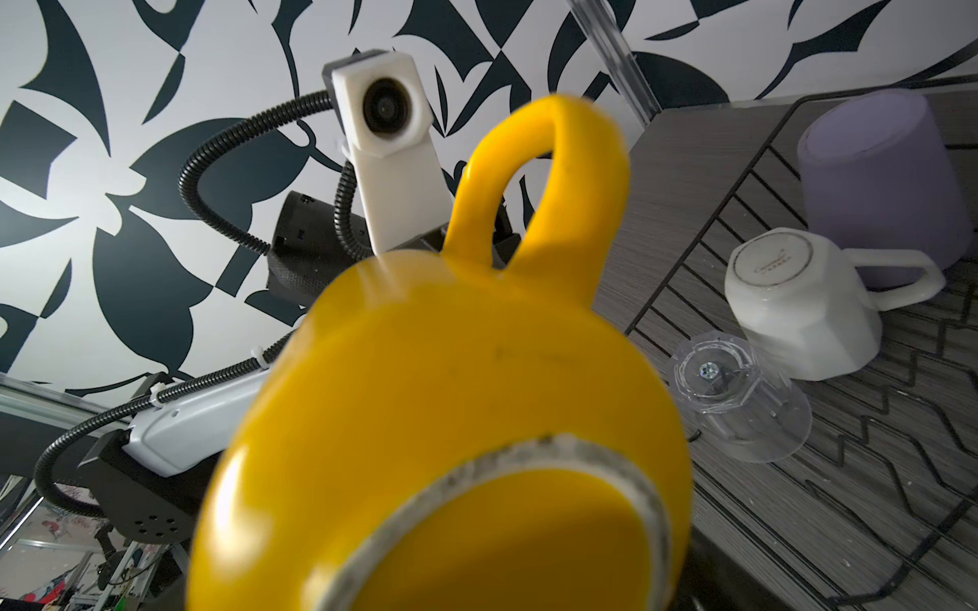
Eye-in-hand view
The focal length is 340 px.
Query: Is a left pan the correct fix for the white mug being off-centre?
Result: no
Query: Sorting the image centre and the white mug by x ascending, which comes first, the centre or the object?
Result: the centre
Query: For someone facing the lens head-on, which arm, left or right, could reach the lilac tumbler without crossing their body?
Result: left
